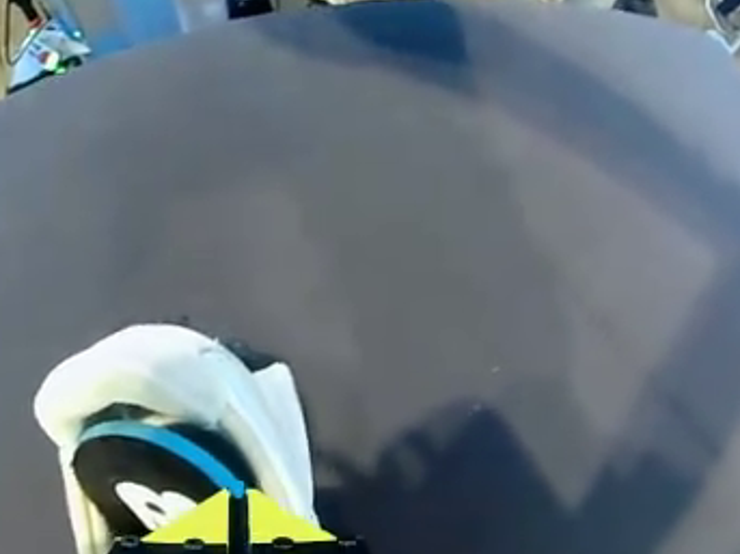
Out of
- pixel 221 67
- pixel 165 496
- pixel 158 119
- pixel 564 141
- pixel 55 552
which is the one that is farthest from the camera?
pixel 564 141

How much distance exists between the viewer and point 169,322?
0.695 feet

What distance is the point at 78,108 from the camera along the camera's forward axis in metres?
0.246

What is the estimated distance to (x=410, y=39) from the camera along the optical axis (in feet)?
1.004

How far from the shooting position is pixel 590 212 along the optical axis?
0.923 feet

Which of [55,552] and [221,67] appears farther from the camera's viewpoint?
[221,67]

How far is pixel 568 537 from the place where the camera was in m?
0.212

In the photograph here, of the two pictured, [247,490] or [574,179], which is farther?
[574,179]

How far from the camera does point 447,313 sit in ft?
0.784

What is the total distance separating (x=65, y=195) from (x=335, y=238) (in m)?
0.163

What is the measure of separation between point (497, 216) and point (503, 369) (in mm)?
88

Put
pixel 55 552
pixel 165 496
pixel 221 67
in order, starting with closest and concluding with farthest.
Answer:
1. pixel 165 496
2. pixel 55 552
3. pixel 221 67

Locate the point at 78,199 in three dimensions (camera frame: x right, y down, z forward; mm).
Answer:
(-166, -50, 225)

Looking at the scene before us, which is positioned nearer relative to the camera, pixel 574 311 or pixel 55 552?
pixel 55 552

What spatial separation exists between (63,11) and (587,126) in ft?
2.256

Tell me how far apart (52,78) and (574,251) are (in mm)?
376

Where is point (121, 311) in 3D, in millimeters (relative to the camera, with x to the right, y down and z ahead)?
(-126, 17, 209)

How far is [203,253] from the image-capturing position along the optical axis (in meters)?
0.227

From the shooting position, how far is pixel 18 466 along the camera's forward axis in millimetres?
170

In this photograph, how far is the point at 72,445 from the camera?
0.096 meters

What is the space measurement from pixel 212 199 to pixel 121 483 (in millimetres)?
172

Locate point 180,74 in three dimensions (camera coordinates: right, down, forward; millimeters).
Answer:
(-117, -140, 265)

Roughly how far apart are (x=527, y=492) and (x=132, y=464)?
201 millimetres
